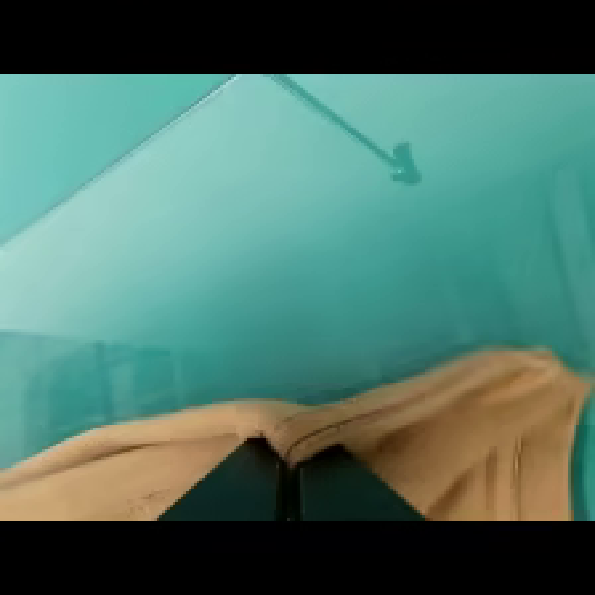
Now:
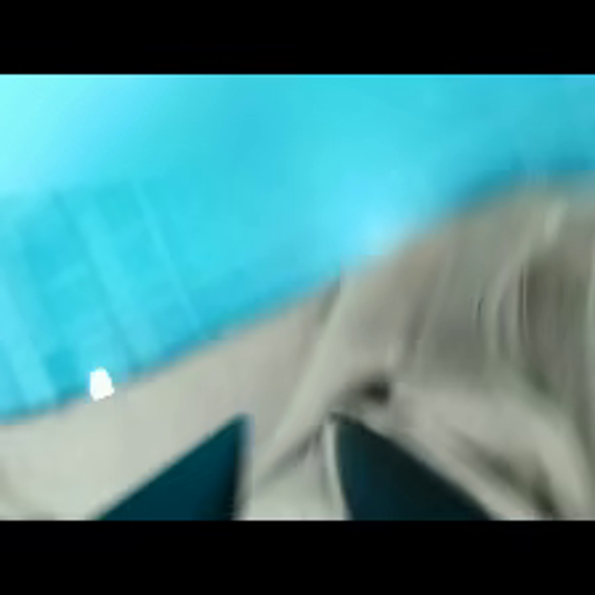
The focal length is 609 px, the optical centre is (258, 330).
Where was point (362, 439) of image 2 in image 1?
on the gripper
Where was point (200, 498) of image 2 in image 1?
on the gripper
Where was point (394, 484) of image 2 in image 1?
on the gripper
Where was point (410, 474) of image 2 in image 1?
on the gripper
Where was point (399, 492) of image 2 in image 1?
on the gripper
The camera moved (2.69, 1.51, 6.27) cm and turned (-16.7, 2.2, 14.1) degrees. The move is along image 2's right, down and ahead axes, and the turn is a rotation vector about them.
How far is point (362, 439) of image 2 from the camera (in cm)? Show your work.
In image 1: it moves with the camera, so can't triangulate
Estimated depth ≈ 14.5 cm
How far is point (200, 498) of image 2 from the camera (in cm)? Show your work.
In image 1: it moves with the camera, so can't triangulate
Estimated depth ≈ 11.7 cm
